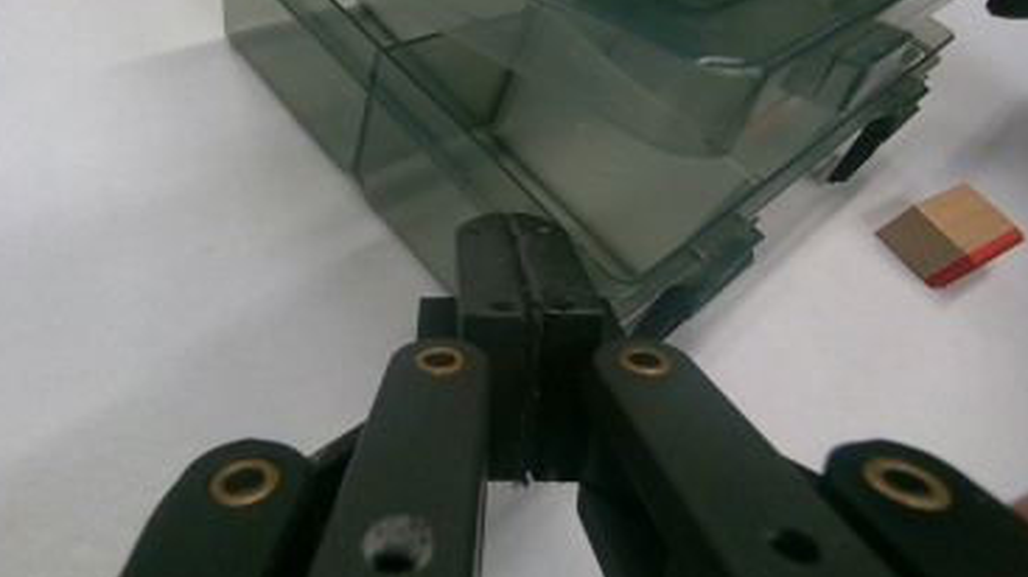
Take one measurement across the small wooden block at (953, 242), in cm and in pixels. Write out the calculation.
Physical span ≈ 2.4 cm
Edges: (928, 200), (970, 269)
Span in the image = √((970 − 928)² + (269 − 200)²) = 81 px
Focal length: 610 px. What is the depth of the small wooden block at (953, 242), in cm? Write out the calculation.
Distance = focal length × physical span ÷ span in the image = 610 × 2.4 ÷ 81 = 18.1 cm
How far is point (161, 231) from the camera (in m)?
0.13
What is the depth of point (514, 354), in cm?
6.9
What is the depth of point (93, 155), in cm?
13.4
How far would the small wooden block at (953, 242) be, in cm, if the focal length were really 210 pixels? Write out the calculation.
Distance = focal length × physical span ÷ span in the image = 210 × 2.4 ÷ 81 = 6.2 cm
